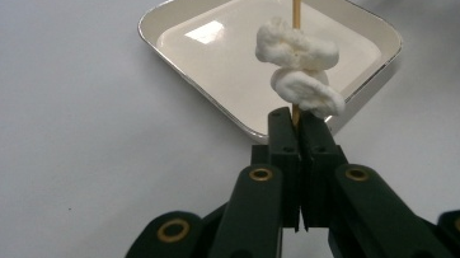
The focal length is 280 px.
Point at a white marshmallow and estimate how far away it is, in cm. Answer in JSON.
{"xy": [299, 85], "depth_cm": 8.9}
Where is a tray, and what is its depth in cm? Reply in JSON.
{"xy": [197, 28], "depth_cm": 21.6}
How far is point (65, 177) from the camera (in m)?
0.137
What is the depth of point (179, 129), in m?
0.161
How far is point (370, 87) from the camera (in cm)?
19.5
